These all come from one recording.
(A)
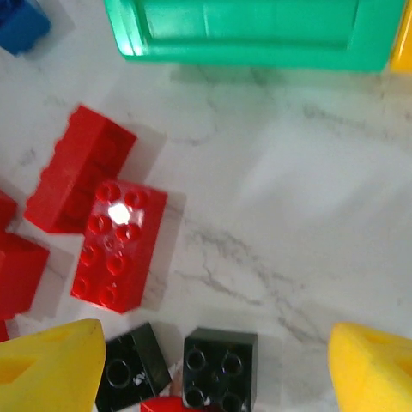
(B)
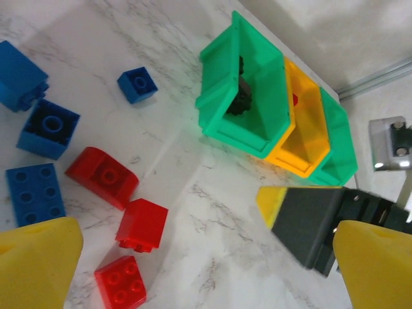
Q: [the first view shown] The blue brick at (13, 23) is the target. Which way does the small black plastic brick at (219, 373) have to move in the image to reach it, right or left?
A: left
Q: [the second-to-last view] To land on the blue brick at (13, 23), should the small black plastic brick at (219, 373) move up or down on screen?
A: up
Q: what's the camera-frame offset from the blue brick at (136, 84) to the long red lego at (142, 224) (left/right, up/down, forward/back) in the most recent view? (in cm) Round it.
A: right 2cm, down 14cm, back 5cm
